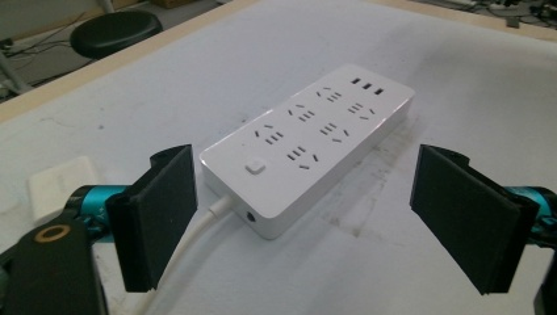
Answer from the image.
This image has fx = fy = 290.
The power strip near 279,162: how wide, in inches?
3.5 inches

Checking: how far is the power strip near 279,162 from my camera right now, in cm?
22.5 centimeters

